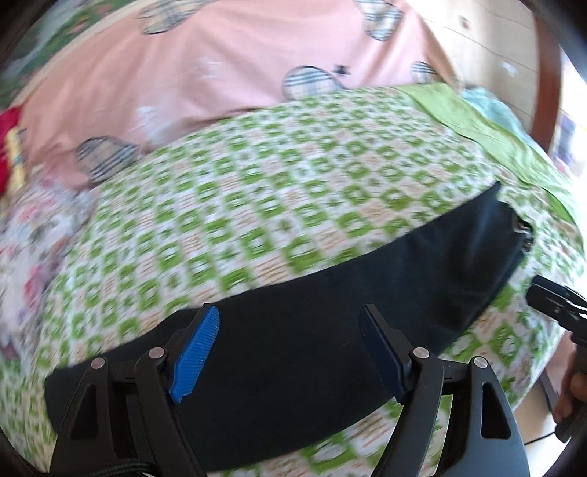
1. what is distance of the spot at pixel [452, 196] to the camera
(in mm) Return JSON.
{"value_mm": 272}
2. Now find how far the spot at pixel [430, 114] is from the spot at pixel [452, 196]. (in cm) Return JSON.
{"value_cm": 35.0}
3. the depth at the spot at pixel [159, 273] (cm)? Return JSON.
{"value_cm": 27.1}
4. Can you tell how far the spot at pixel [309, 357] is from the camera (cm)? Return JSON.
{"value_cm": 18.1}
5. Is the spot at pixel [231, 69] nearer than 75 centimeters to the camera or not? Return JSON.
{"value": true}
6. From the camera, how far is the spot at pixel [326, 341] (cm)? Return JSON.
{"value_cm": 18.9}
